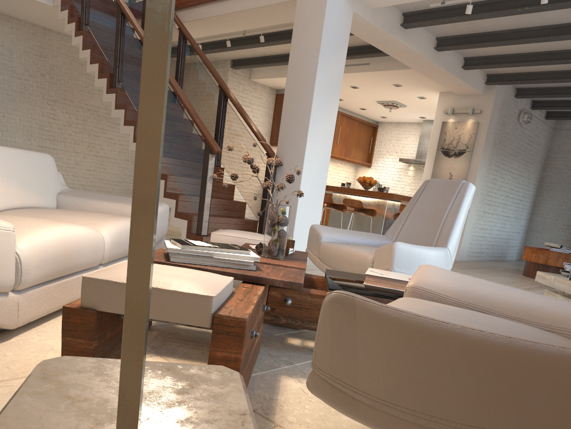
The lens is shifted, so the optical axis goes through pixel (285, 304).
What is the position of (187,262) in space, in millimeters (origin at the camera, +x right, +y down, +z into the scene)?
(-404, -175, 2009)

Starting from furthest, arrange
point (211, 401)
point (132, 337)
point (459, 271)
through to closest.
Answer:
point (459, 271) → point (211, 401) → point (132, 337)

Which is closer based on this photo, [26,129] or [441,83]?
[441,83]

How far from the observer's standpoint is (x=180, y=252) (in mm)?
2003

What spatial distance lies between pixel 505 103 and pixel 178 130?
19.5ft

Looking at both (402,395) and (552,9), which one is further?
(552,9)

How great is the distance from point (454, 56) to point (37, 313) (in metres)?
7.08

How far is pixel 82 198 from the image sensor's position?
3407 millimetres

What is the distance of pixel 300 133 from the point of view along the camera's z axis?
538 cm

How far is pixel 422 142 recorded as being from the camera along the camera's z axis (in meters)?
11.4

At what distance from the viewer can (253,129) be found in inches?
226

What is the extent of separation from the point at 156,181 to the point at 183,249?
5.67 ft

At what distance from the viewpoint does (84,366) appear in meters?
0.52

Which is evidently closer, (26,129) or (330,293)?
(330,293)

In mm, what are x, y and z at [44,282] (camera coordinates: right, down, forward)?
(-1061, -98, 2143)

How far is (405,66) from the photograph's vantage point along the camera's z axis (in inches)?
295

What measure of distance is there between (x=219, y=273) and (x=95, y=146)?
8758 mm

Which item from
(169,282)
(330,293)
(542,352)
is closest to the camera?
(542,352)

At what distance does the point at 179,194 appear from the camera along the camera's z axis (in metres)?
5.46

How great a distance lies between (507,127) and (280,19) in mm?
4637

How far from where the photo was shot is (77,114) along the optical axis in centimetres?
907

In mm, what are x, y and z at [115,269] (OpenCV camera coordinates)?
(-534, -112, 1524)

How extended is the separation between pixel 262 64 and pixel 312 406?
27.9 ft
